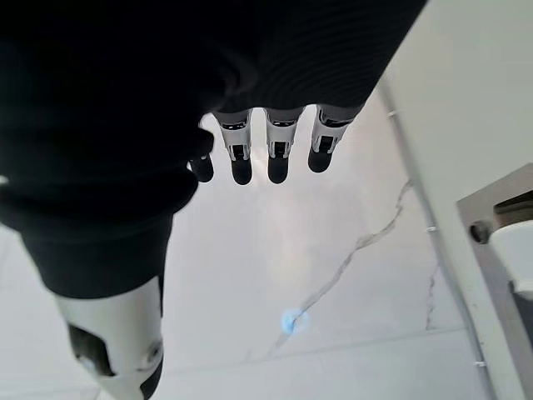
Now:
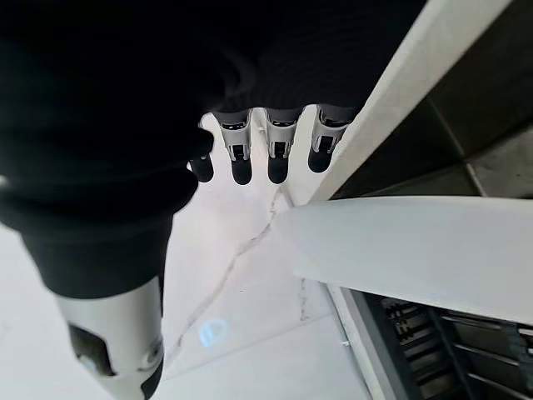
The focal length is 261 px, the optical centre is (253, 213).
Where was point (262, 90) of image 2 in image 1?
on the gripper
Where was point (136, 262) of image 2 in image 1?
on the gripper
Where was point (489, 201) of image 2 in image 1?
out of view
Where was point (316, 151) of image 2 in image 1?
on the gripper
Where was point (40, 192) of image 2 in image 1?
on the gripper
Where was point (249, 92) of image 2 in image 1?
on the gripper
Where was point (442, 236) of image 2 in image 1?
out of view
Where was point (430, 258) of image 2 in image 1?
out of view
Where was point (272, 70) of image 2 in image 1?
on the gripper
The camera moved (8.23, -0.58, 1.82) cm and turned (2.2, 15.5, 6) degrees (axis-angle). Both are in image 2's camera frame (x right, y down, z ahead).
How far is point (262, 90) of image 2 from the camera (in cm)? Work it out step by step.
Same point in image 1: it moves with the camera, so can't triangulate
Depth ≈ 8.1 cm
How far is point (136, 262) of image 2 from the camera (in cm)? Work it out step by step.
Same point in image 1: it moves with the camera, so can't triangulate
Depth ≈ 6.2 cm
